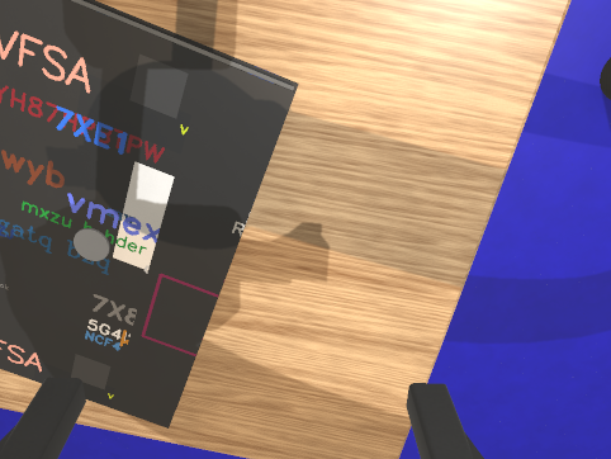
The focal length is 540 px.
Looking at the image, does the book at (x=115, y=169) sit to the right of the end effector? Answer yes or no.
No.

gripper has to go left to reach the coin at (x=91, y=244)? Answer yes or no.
Yes.

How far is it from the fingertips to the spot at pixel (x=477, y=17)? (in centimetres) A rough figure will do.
19 centimetres.

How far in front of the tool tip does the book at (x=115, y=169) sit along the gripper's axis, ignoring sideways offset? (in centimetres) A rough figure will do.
15 centimetres.

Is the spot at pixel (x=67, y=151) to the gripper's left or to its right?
Left.

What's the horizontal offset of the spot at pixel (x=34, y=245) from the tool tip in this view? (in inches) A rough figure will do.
5 inches left.

